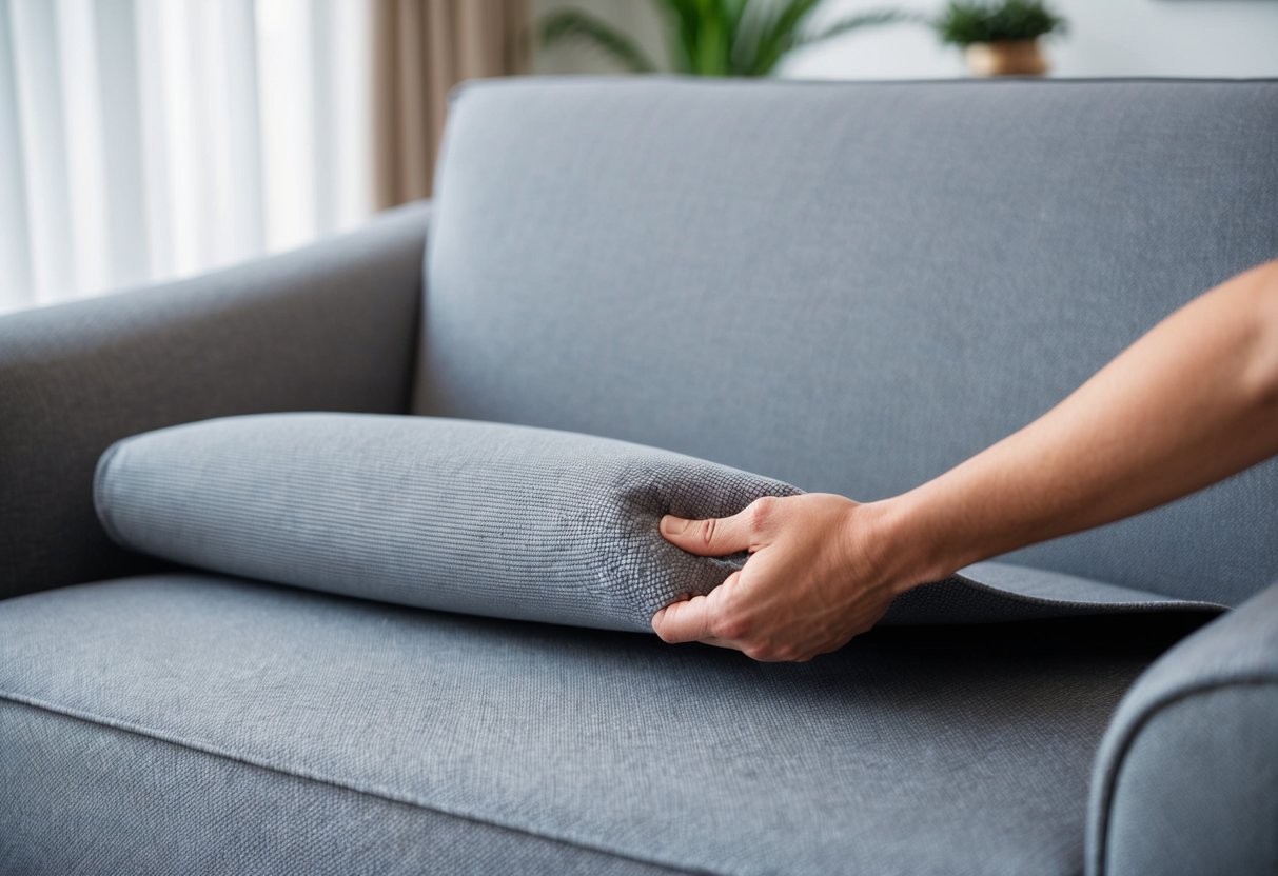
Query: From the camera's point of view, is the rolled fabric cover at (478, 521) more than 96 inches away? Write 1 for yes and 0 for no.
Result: 0
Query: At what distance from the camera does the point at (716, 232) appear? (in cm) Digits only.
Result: 136.0
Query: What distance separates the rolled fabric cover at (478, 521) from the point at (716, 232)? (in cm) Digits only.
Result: 42.1
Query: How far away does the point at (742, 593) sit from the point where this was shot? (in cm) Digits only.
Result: 94.6
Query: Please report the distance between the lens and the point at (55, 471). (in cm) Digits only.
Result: 123.5
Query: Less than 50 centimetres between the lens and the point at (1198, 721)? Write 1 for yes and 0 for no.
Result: 0
